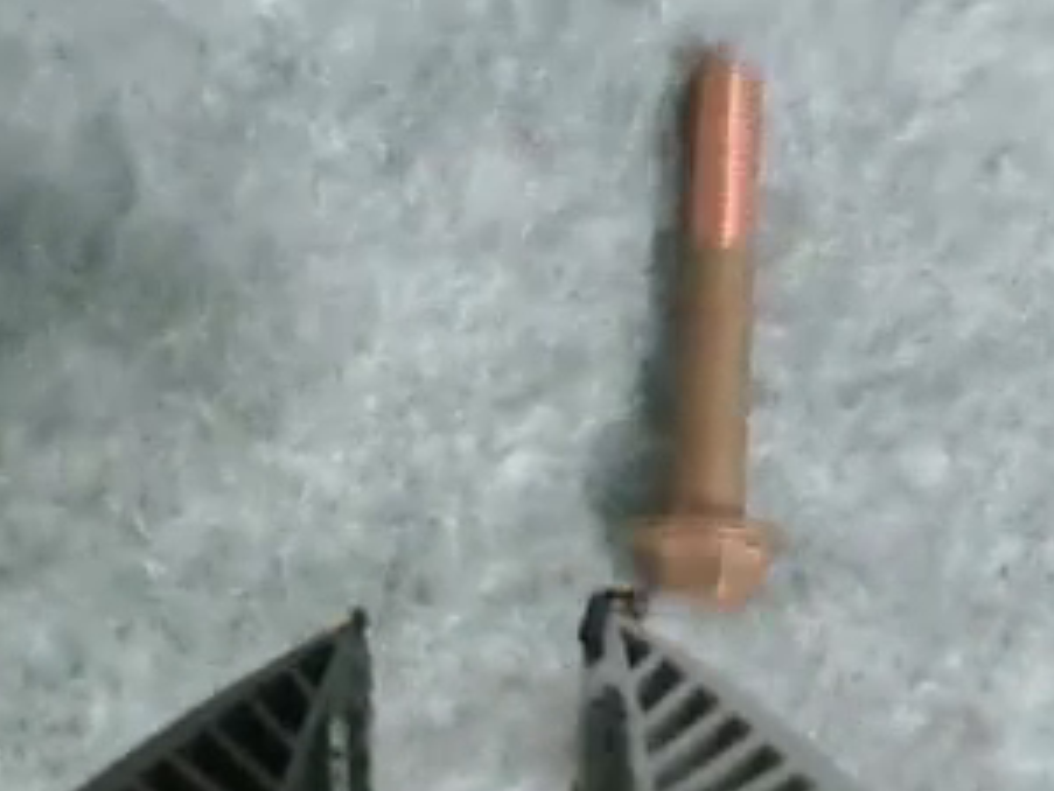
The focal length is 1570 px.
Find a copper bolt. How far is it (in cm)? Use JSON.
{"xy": [702, 554], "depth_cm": 19.8}
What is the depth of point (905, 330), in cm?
21.6
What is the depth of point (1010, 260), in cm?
21.8
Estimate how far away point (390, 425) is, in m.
0.212
